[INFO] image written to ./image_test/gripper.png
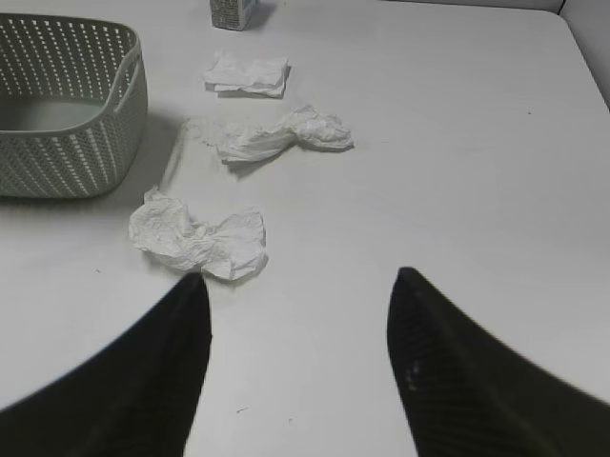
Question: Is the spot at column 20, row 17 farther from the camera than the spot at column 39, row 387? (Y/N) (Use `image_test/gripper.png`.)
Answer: Y

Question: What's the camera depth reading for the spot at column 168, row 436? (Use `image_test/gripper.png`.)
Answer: 8.7 centimetres

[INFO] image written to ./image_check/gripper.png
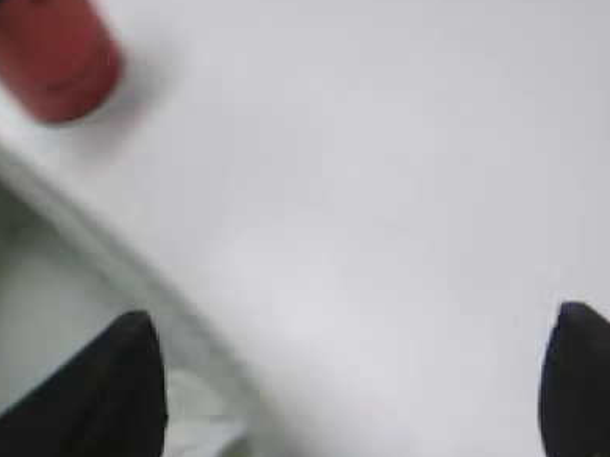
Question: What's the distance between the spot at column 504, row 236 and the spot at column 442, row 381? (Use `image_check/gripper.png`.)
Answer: 6.4 centimetres

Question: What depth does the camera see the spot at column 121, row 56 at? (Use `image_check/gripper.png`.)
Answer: 36.3 centimetres

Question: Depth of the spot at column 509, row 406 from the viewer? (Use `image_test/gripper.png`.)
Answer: 6.5 centimetres

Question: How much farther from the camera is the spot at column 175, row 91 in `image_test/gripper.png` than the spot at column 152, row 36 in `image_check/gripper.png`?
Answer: 11.4 centimetres

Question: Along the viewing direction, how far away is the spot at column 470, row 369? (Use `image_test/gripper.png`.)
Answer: 7.6 centimetres

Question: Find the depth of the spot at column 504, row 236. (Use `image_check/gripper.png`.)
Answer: 30.3 centimetres

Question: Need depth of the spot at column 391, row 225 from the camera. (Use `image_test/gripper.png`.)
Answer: 38.5 centimetres

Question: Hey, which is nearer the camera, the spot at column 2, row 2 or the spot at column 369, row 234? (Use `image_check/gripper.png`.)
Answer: The spot at column 2, row 2

